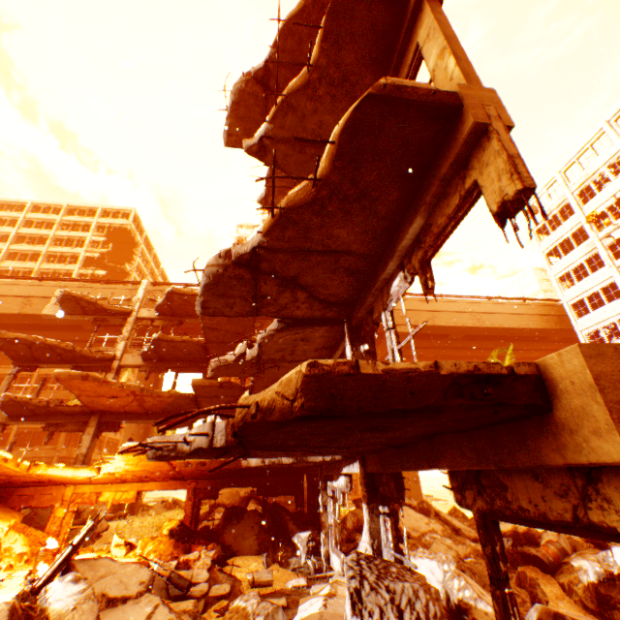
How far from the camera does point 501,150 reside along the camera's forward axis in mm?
2875

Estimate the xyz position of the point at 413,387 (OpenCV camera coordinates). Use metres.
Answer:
(0.68, 0.51, 2.04)

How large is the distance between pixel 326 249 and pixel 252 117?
6.33 metres

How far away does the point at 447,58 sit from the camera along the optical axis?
378cm

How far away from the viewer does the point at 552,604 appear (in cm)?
823

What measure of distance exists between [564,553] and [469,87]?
1351 cm

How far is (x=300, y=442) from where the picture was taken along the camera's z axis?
3791 mm

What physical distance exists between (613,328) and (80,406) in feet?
136

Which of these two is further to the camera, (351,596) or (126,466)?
(126,466)

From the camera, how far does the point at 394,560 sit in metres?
5.05

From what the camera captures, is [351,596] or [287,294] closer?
[351,596]

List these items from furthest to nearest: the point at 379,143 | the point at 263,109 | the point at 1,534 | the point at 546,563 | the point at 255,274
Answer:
the point at 1,534 > the point at 546,563 > the point at 263,109 > the point at 255,274 > the point at 379,143

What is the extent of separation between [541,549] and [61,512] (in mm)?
17630

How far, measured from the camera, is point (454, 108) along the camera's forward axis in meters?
3.22

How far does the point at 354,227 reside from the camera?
4699mm

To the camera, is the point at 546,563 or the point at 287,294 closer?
the point at 287,294

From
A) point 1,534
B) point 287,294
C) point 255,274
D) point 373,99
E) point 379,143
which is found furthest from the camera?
point 1,534

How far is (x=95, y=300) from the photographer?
17688 millimetres

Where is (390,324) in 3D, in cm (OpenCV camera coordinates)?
(144, 25, 552)

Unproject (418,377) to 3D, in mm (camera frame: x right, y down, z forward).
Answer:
(721, 450, 2070)

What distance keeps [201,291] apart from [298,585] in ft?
23.9

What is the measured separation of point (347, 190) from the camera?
4102 mm

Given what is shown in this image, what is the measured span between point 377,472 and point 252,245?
4.65 m
